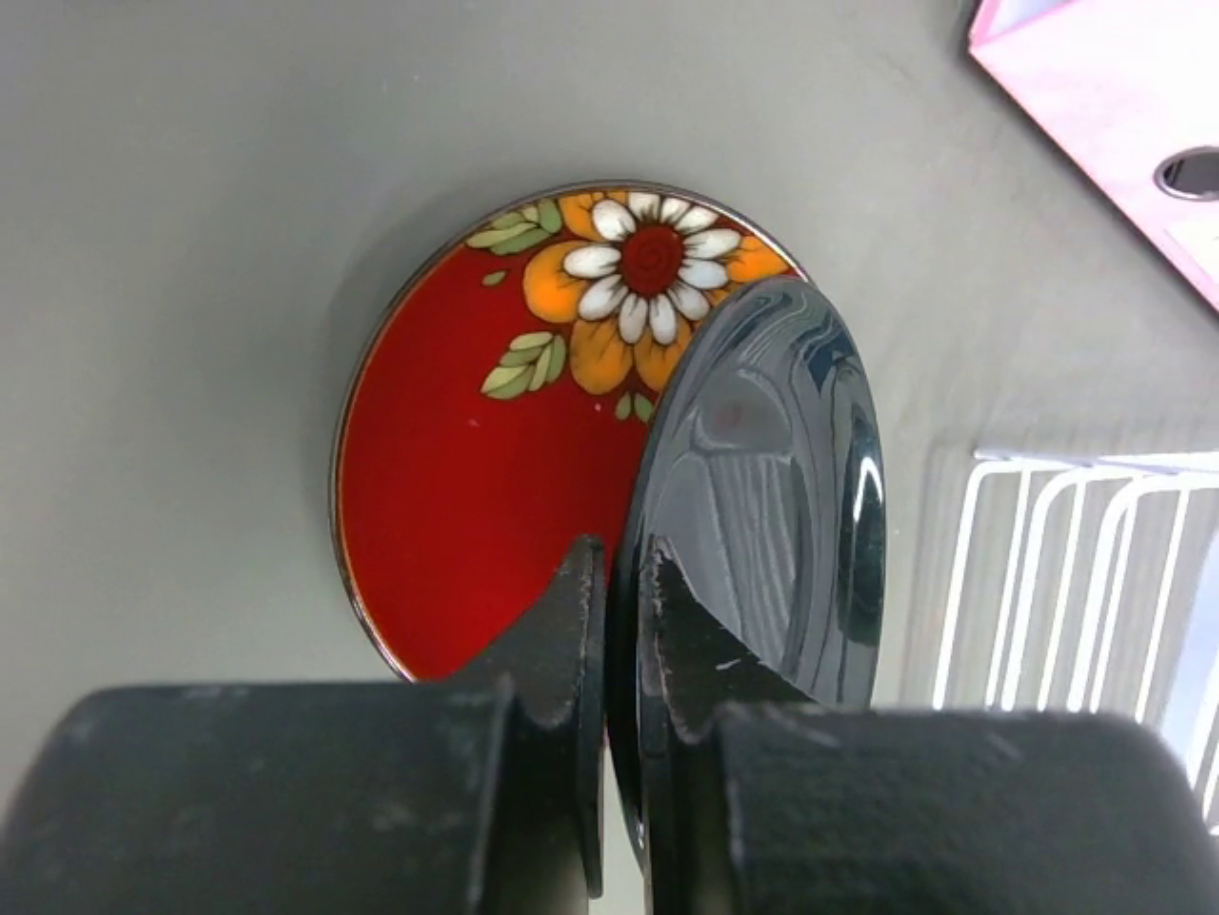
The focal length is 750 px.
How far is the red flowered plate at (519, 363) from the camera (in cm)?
19.2
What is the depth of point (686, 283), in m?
0.211
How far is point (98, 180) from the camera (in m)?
0.159
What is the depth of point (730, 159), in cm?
21.9
